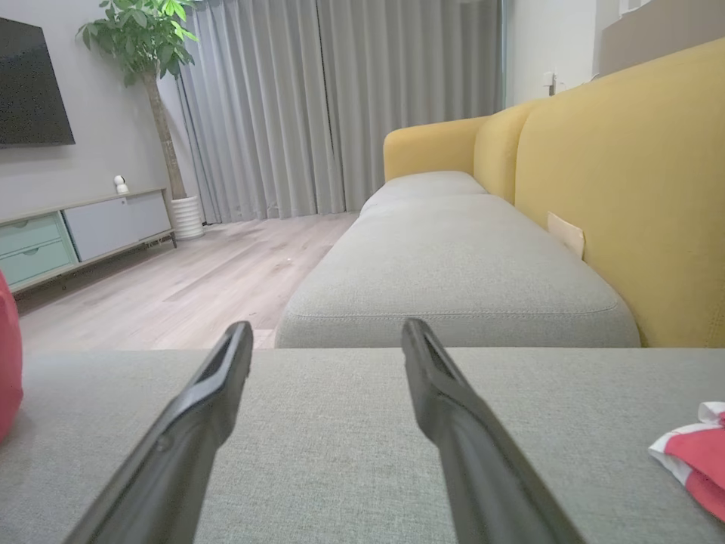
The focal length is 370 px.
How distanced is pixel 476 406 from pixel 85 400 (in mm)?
415

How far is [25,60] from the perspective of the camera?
6.754 ft

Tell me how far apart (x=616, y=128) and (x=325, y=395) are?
0.696 metres

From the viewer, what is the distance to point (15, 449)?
0.271 m

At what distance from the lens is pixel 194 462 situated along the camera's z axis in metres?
0.063

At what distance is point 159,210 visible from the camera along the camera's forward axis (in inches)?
111.66

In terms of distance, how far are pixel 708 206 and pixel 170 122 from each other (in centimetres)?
394.5

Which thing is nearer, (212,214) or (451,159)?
(451,159)

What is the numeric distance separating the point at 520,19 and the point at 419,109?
1041 millimetres

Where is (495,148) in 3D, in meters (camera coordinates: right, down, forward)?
(0.584, -0.543, 1.760)

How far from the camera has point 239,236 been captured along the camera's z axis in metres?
3.185

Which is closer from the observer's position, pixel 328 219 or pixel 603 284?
pixel 603 284

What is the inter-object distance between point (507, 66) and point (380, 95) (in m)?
1.049

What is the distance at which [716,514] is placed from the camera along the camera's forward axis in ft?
0.605

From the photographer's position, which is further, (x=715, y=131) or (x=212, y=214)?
(x=212, y=214)

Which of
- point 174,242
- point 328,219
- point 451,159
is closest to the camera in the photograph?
point 451,159

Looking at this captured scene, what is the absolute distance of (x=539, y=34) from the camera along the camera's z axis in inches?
88.46

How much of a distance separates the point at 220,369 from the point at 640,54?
1587 mm

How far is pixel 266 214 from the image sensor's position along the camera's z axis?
13.087ft

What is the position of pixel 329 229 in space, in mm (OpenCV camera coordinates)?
(-273, -345, 3056)

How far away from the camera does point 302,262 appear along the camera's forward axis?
85.77 inches

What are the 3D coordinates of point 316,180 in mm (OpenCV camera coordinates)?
(-470, -916, 3818)

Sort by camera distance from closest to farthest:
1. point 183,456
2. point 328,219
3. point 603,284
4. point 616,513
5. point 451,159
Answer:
point 183,456, point 616,513, point 603,284, point 451,159, point 328,219
